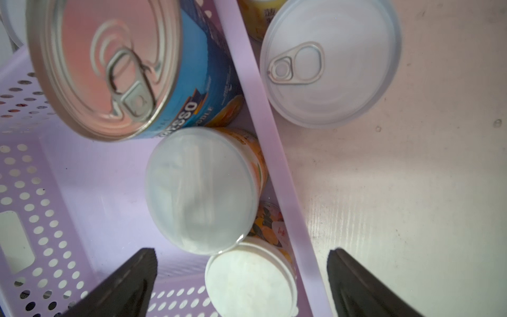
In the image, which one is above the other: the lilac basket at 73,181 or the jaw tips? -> the lilac basket at 73,181
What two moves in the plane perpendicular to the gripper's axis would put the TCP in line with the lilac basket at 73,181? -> left by 25.2 centimeters, down by 5.5 centimeters
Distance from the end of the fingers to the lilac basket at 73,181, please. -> 29.9 centimeters
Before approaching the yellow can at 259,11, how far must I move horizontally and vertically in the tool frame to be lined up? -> right by 0.8 centimeters, up by 11.6 centimeters
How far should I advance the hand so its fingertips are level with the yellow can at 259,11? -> 8.3 centimeters
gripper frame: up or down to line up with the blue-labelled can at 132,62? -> up
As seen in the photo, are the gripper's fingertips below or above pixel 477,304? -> above
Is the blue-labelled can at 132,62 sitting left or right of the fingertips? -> left
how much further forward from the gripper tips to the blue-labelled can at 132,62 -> 2.7 centimeters
